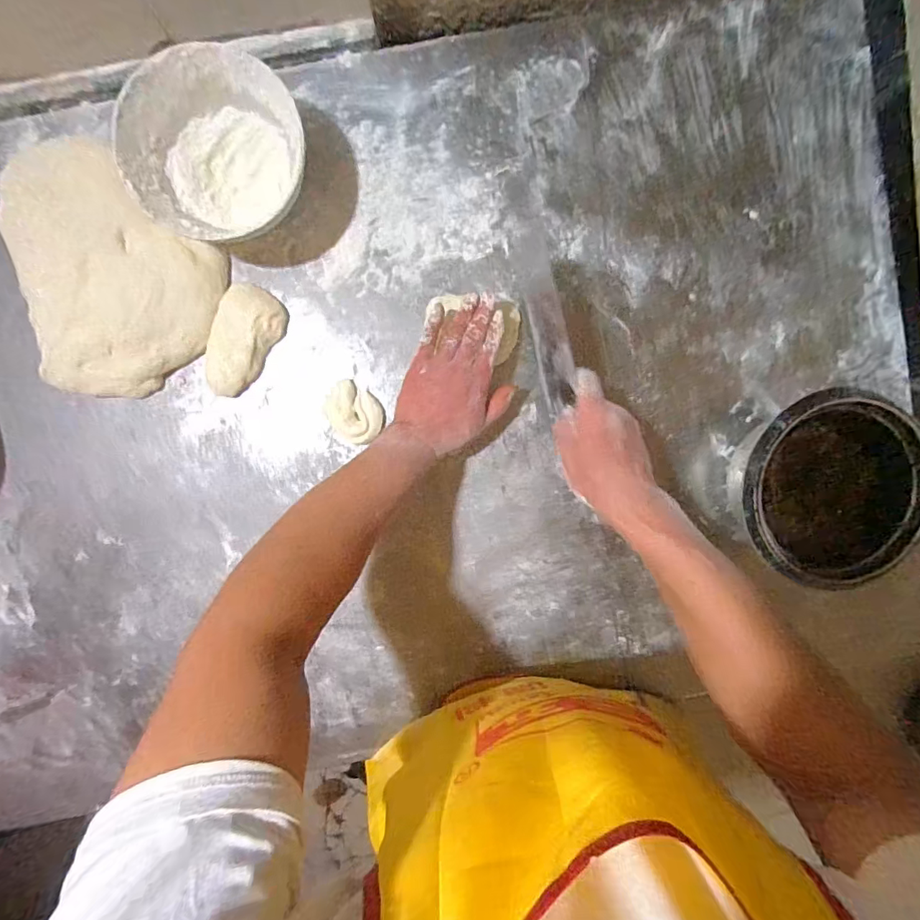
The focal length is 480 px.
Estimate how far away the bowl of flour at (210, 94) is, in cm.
46.9
